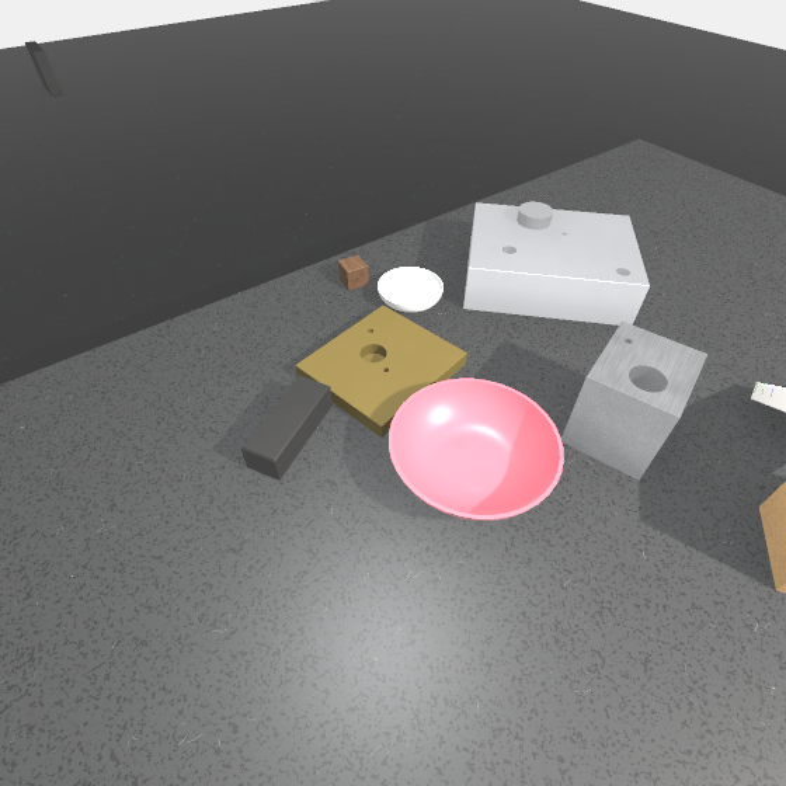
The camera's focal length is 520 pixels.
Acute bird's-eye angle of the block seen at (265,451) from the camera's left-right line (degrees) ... 66
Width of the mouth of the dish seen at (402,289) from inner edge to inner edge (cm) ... 7
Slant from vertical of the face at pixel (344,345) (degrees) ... 90
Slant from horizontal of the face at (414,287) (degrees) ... 2
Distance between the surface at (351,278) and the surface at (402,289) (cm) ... 6
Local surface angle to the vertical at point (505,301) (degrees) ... 0
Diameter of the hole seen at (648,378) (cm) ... 3
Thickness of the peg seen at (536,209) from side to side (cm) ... 4
